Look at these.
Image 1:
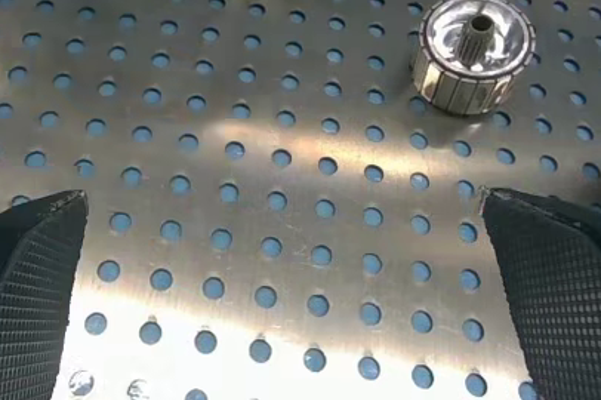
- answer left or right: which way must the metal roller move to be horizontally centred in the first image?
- Left.
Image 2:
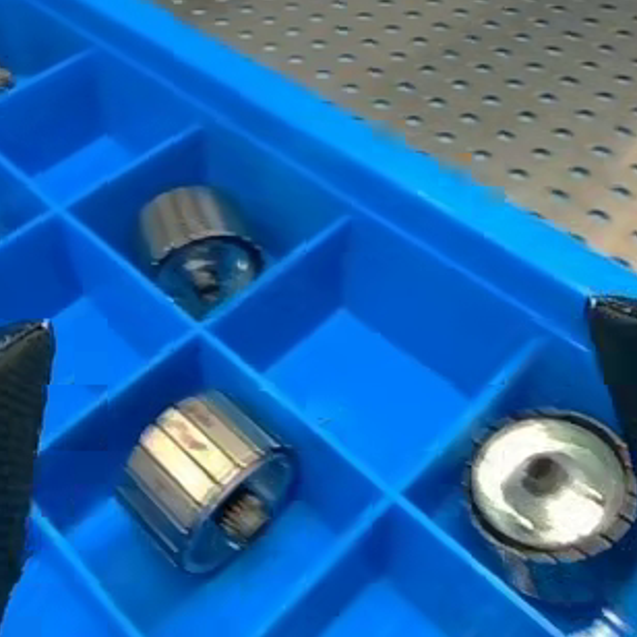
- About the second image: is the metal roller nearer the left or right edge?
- Left.
